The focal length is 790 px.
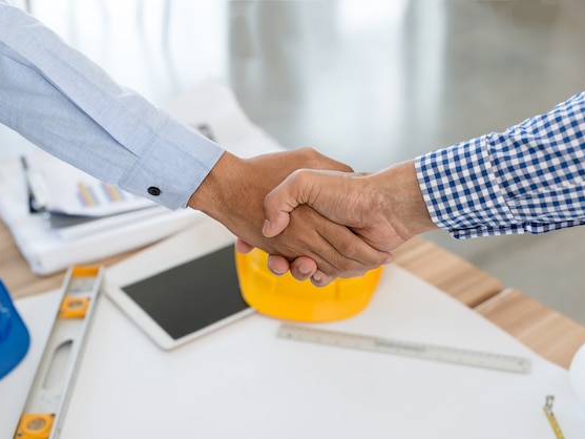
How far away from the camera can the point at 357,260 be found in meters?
1.25

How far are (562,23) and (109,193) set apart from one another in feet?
10.1

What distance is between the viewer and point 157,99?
127 inches

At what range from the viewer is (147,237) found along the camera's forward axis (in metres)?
1.45

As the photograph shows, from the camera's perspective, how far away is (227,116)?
5.81ft

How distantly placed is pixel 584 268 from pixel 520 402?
1.38m

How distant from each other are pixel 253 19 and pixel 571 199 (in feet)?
10.6

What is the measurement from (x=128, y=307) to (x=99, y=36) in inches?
109

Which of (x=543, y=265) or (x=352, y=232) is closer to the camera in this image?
(x=352, y=232)

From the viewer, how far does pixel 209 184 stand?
127cm

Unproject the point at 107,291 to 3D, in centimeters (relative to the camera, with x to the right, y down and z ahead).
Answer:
(-31, 12, 133)

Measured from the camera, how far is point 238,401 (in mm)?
1107

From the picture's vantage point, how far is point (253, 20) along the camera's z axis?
13.3ft

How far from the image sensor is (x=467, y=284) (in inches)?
52.4

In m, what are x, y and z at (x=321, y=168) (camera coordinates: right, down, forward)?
(0.05, -0.09, 1.34)

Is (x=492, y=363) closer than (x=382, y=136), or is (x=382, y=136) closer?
(x=492, y=363)

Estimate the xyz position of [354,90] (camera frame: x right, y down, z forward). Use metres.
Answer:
(0.26, -0.55, 3.36)

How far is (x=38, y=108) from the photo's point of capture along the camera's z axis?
1.17m

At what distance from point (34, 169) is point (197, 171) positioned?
511 millimetres

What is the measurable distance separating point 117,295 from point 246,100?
204cm

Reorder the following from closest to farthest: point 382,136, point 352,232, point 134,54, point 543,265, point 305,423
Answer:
point 305,423 → point 352,232 → point 543,265 → point 382,136 → point 134,54

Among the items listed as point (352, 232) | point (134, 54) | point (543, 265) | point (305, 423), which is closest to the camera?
point (305, 423)

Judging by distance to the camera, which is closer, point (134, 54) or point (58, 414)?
point (58, 414)
